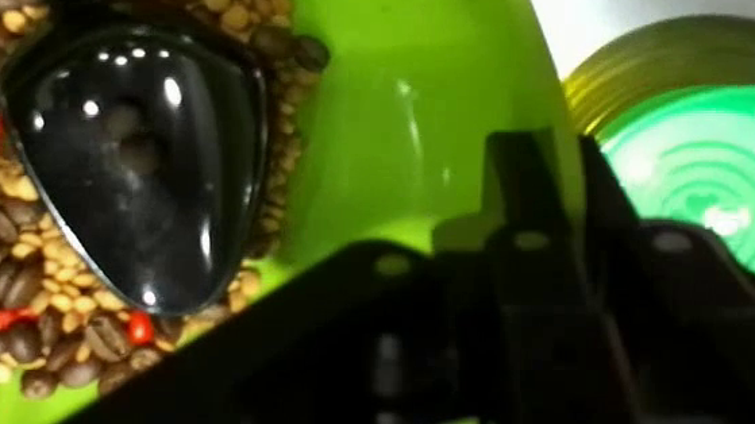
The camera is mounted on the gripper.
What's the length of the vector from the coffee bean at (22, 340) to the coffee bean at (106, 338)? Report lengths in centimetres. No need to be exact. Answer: about 2 centimeters
